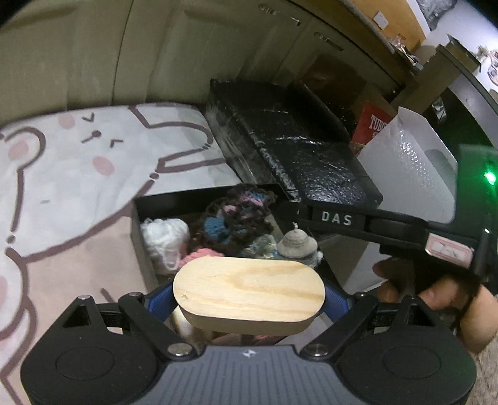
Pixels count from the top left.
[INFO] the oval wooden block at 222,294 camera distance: 12.4 cm
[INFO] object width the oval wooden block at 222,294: 4.5 cm
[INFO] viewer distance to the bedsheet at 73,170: 25.2 cm
